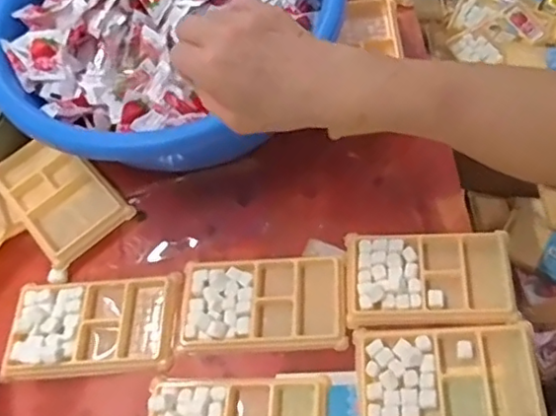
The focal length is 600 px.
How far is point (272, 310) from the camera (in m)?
0.485
